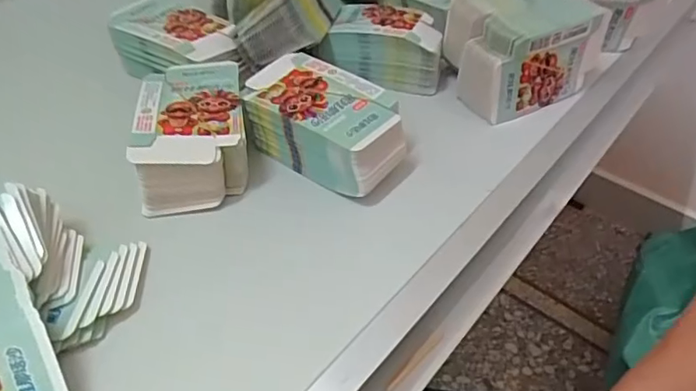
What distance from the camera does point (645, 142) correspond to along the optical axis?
4.288 ft

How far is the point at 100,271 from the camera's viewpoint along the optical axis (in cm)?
36.8

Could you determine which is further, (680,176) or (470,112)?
(680,176)

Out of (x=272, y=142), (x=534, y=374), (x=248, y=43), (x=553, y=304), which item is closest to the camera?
(x=272, y=142)

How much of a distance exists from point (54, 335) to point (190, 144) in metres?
0.163

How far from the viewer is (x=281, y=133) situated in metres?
0.465

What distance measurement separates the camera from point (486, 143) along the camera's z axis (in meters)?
0.568

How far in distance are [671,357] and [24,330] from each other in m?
0.396

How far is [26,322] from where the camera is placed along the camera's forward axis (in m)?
0.314

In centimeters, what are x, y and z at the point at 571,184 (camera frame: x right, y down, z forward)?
(22.9, -1.1, 55.1)

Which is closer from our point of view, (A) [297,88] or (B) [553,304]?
(A) [297,88]

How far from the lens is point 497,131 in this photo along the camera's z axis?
1.848ft

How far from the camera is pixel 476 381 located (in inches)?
43.00

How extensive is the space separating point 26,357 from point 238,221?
0.199m

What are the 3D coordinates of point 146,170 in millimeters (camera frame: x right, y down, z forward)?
(-150, -19, 401)

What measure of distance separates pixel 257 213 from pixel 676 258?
937mm

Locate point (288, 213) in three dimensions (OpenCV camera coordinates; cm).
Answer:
(-5.3, 1.6, 48.2)

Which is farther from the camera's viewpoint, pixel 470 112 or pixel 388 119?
pixel 470 112

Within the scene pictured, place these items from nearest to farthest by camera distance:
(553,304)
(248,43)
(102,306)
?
1. (102,306)
2. (248,43)
3. (553,304)

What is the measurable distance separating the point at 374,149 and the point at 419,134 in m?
0.140

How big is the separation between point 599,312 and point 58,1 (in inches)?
49.37

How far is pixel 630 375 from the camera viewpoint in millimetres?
343

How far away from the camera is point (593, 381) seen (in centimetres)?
112.3
